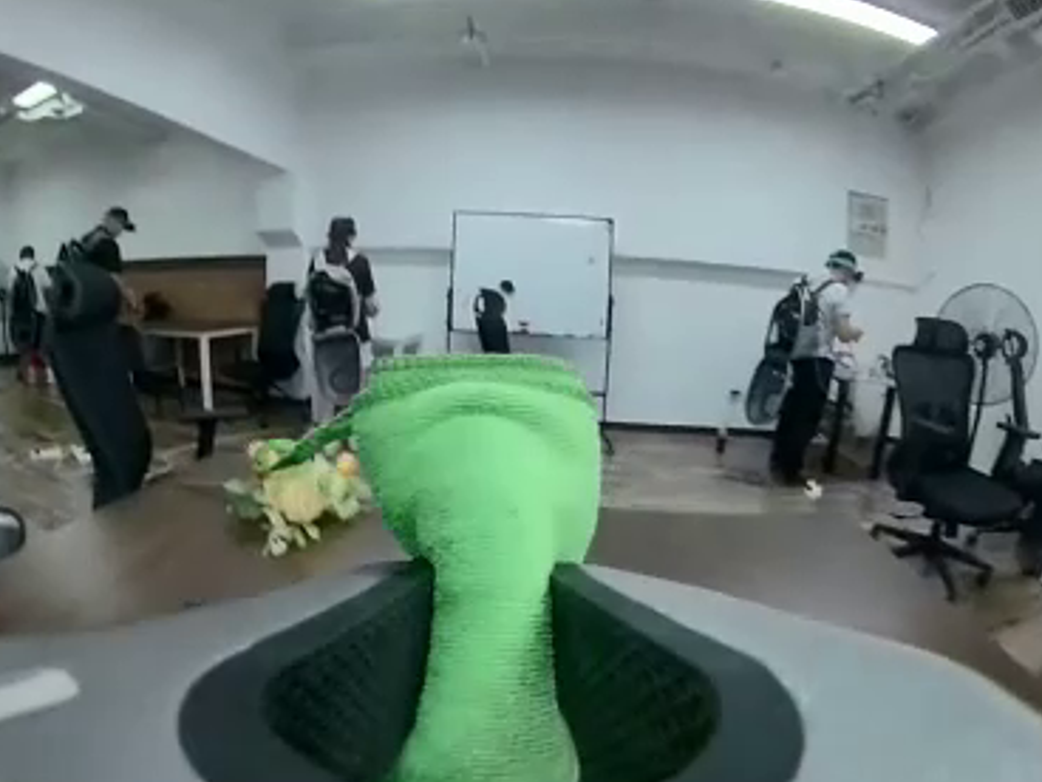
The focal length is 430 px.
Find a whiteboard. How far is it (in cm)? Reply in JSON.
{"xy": [556, 259], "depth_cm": 307.6}
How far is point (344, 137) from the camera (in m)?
3.402
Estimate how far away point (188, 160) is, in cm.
354.7
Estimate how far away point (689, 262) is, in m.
3.210
